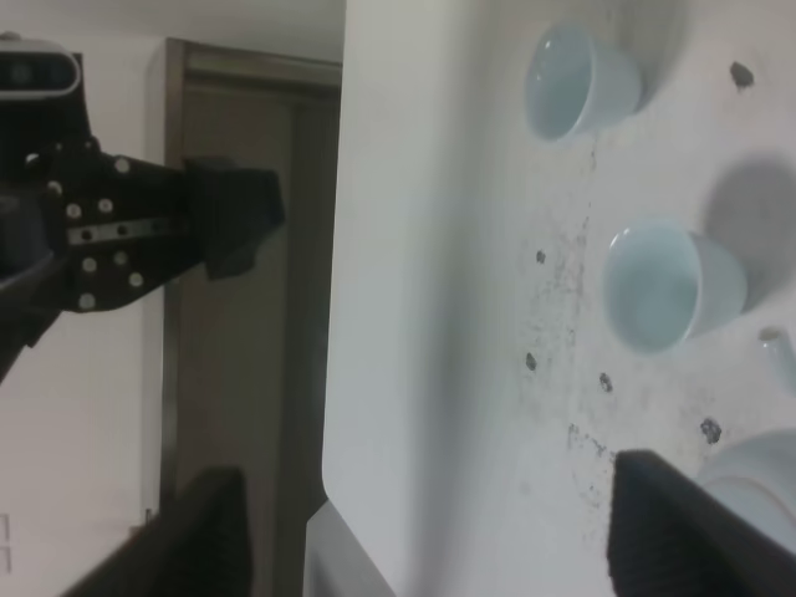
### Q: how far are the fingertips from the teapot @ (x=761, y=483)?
13.0 cm.

